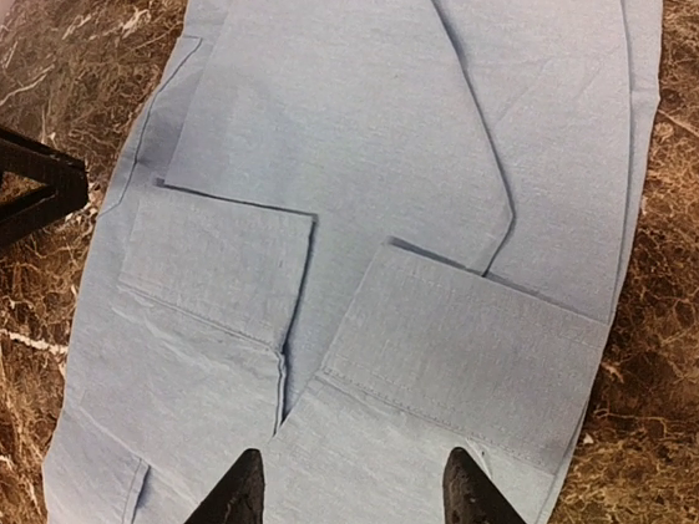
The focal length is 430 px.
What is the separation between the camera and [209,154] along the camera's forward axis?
0.211 m

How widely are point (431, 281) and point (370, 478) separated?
0.084m

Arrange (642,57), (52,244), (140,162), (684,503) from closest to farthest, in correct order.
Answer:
(684,503) → (642,57) → (140,162) → (52,244)

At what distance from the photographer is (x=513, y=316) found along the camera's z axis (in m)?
0.152

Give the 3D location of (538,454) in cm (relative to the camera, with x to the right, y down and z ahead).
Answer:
(7.1, 7.3, 13.8)

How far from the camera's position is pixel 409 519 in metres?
0.148

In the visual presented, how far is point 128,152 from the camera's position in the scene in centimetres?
22.8

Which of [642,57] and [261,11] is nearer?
[642,57]

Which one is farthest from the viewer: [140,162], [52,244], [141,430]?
[52,244]

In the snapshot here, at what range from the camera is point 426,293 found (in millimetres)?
164

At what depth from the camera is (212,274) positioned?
0.199 m

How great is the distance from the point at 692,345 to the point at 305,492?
16.9cm

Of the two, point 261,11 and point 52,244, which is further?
point 52,244

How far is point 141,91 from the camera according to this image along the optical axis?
0.246 meters

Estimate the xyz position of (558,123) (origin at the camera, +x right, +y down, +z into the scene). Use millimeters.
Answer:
(85, -56, 153)

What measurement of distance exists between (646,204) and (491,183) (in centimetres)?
6.6

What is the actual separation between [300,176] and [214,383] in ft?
0.344

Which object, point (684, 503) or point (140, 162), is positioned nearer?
point (684, 503)

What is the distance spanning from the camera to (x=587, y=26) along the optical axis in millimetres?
148

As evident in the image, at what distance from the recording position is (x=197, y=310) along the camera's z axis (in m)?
0.197

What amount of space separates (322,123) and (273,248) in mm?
62

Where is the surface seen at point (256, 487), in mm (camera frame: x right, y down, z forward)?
(-21, 50, 85)

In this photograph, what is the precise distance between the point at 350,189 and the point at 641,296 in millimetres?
129
